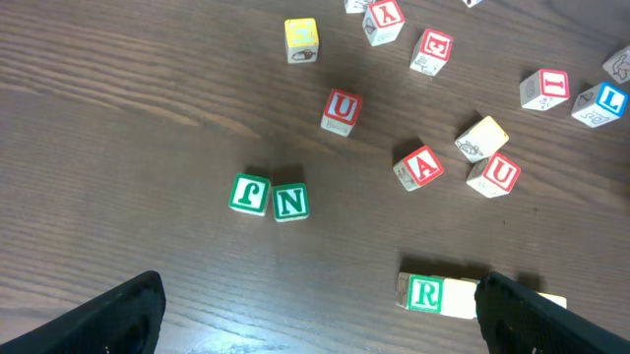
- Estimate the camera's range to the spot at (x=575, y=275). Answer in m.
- 0.31 m
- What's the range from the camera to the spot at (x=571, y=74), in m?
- 0.36 m
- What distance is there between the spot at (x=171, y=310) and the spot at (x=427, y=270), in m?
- 0.23 m
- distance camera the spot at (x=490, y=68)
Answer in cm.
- 35 cm
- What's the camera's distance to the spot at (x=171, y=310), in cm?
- 28 cm
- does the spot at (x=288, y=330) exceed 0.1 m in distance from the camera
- yes
